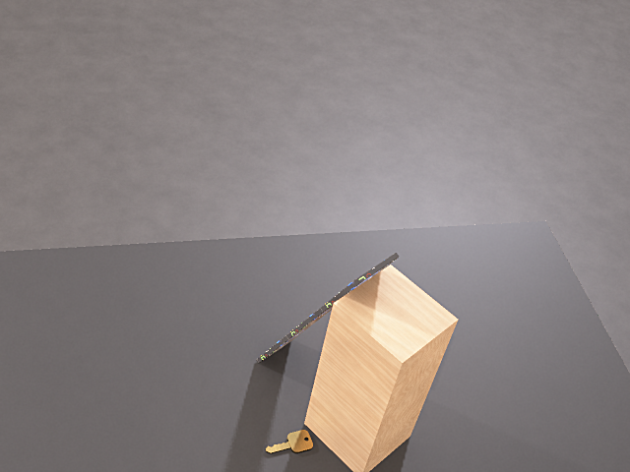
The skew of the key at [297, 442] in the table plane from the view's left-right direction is 21 deg.
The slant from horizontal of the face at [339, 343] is 90 deg.
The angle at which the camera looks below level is 45 deg.
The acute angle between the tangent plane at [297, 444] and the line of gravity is 89 deg.
